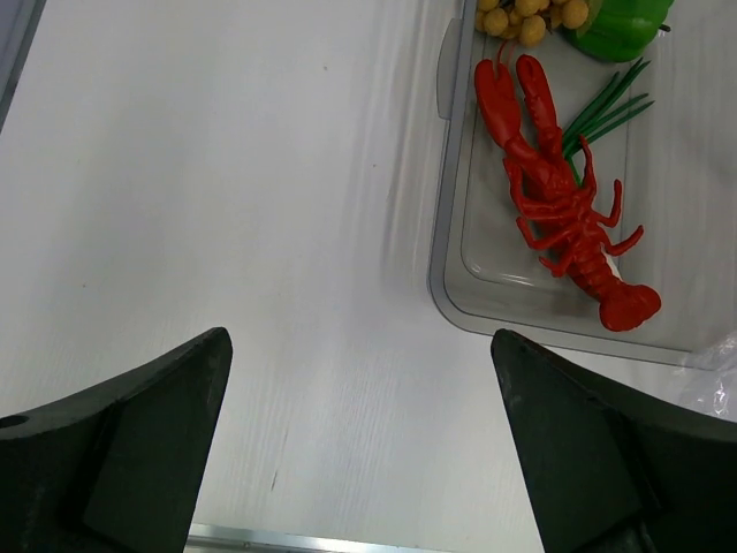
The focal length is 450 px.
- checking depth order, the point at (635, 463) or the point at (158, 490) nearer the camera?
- the point at (635, 463)
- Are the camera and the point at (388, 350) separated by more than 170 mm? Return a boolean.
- true
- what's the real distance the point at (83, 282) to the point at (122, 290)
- 31 mm
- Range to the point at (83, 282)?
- 369 mm
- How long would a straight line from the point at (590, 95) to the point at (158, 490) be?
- 552 mm
